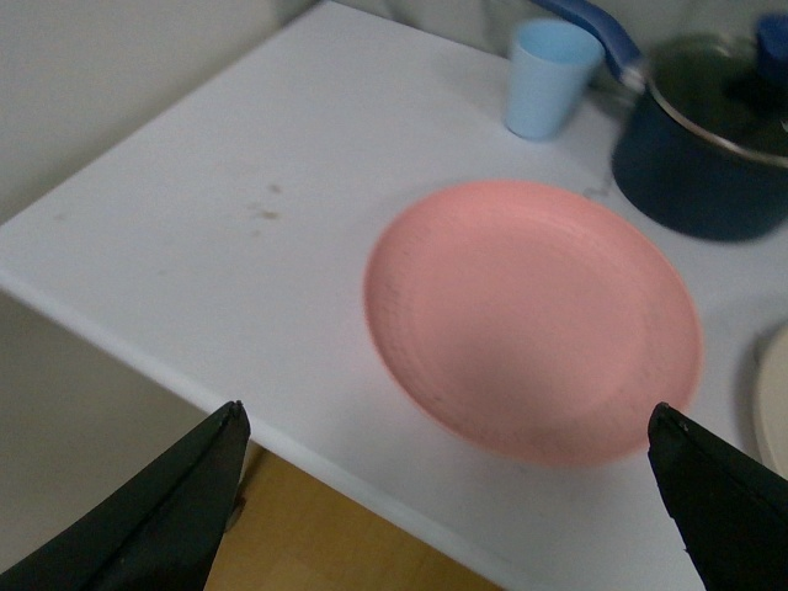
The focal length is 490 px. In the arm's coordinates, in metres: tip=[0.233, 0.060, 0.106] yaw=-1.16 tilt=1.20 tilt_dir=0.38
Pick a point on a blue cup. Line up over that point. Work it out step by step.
Blue cup: pixel (550, 76)
Where the gripper would land: (375, 582)
Gap right in the picture ~ 0.135 m
Gap up in the picture ~ 0.373 m
Picture right, in the arm's axes = (cos(yaw), sin(yaw)) = (cos(-1.16), sin(-1.16)) = (0.399, -0.917)
Picture up, in the arm's axes = (-sin(yaw), cos(yaw)) = (0.917, 0.399)
Move = gap right * picture right + gap up * picture up = 0.135 * (0.399, -0.917) + 0.373 * (0.917, 0.399) = (0.396, 0.025) m
Goal = tip + move = (0.233, 0.060) + (0.396, 0.025) = (0.629, 0.085) m
Length of the move = sqrt(0.396**2 + 0.025**2) = 0.397 m
Lined up already (within 0.02 m)? 0.397 >= 0.02, so no
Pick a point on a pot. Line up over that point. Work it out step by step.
Pot: pixel (708, 148)
Where the gripper would land: (375, 582)
Gap right in the picture ~ 0.232 m
Gap up in the picture ~ 0.270 m
Picture right, in the arm's axes = (cos(yaw), sin(yaw)) = (cos(-1.16), sin(-1.16)) = (0.399, -0.917)
Picture up, in the arm's axes = (-sin(yaw), cos(yaw)) = (0.917, 0.399)
Move = gap right * picture right + gap up * picture up = 0.232 * (0.399, -0.917) + 0.270 * (0.917, 0.399) = (0.340, -0.105) m
Goal = tip + move = (0.233, 0.060) + (0.340, -0.105) = (0.573, -0.045) m
Length of the move = sqrt(0.340**2 + (-0.105)**2) = 0.356 m
Lined up already (within 0.02 m)? 0.356 >= 0.02, so no
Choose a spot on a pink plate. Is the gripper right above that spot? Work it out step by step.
Pink plate: pixel (532, 318)
Where the gripper would land: (375, 582)
Gap right in the picture ~ 0.110 m
Gap up in the picture ~ 0.173 m
Picture right, in the arm's axes = (cos(yaw), sin(yaw)) = (cos(-1.16), sin(-1.16)) = (0.399, -0.917)
Picture up, in the arm's axes = (-sin(yaw), cos(yaw)) = (0.917, 0.399)
Move = gap right * picture right + gap up * picture up = 0.110 * (0.399, -0.917) + 0.173 * (0.917, 0.399) = (0.203, -0.032) m
Goal = tip + move = (0.233, 0.060) + (0.203, -0.032) = (0.436, 0.028) m
Length of the move = sqrt(0.203**2 + (-0.032)**2) = 0.206 m
Lined up (within 0.02 m)? 0.206 >= 0.02, so no
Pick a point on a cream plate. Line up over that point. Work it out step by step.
Cream plate: pixel (776, 394)
Where the gripper would land: (375, 582)
Gap right in the picture ~ 0.270 m
Gap up in the picture ~ 0.115 m
Picture right, in the arm's axes = (cos(yaw), sin(yaw)) = (cos(-1.16), sin(-1.16)) = (0.399, -0.917)
Picture up, in the arm's axes = (-sin(yaw), cos(yaw)) = (0.917, 0.399)
Move = gap right * picture right + gap up * picture up = 0.270 * (0.399, -0.917) + 0.115 * (0.917, 0.399) = (0.213, -0.202) m
Goal = tip + move = (0.233, 0.060) + (0.213, -0.202) = (0.446, -0.142) m
Length of the move = sqrt(0.213**2 + (-0.202)**2) = 0.294 m
Lined up already (within 0.02 m)? 0.294 >= 0.02, so no
